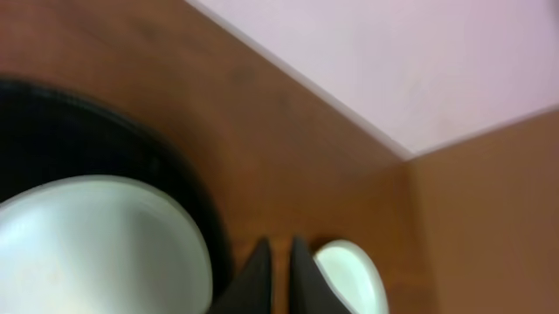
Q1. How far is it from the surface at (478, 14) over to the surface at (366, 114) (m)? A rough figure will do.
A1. Best guess: 0.26 m.

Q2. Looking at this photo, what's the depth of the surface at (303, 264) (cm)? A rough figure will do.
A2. 7 cm from the camera.

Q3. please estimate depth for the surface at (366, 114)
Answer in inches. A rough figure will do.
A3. It's about 25 in away.

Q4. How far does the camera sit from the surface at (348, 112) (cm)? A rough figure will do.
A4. The surface at (348, 112) sits about 62 cm away.

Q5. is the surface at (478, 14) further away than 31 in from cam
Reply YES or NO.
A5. NO.

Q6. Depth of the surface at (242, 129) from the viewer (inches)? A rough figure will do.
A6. Around 16 in.

